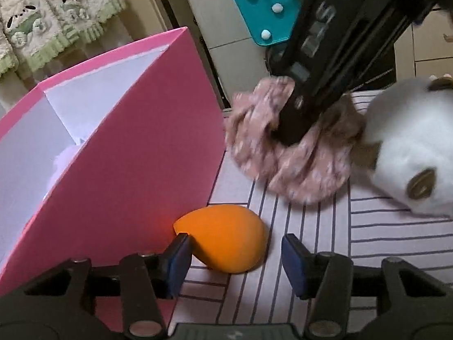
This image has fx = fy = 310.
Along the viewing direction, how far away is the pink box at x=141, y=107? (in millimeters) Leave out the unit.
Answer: 163
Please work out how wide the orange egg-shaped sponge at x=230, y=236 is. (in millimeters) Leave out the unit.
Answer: 41
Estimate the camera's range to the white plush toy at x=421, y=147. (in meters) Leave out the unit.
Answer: 0.141
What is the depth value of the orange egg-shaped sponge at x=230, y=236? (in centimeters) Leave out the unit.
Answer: 16.3
